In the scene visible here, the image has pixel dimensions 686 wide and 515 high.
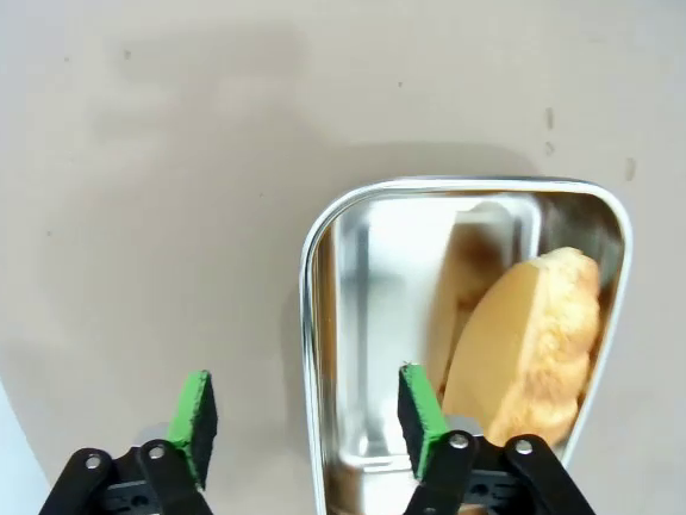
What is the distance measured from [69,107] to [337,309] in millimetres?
159

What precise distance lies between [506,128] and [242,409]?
196 millimetres

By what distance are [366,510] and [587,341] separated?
165 millimetres

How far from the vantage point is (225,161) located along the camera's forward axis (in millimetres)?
178

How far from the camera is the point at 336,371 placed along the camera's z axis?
21.4 centimetres

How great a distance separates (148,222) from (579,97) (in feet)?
0.69

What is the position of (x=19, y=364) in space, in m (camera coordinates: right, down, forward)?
(-0.198, 0.064, 0.208)

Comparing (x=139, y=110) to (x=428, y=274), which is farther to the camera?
(x=428, y=274)

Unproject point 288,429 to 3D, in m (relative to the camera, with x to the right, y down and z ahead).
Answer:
(-0.030, 0.097, 0.229)

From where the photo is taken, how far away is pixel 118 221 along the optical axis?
0.18m

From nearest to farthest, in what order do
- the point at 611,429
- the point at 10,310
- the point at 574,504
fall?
the point at 574,504 → the point at 10,310 → the point at 611,429

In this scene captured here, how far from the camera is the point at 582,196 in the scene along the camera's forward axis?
14.6 centimetres

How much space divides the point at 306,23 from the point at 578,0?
0.13m

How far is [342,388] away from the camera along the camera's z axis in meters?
0.22

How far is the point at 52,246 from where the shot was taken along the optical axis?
0.606ft

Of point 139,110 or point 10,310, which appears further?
point 10,310

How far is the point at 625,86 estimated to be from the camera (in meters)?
0.17

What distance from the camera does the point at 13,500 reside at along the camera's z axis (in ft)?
1.87

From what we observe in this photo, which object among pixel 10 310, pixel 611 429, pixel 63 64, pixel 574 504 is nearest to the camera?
pixel 574 504

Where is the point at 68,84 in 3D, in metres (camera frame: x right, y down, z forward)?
(-0.124, -0.081, 0.159)

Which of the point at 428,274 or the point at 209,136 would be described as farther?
the point at 428,274

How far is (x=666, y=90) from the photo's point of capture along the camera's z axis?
17.2cm

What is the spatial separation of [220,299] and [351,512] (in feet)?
0.47
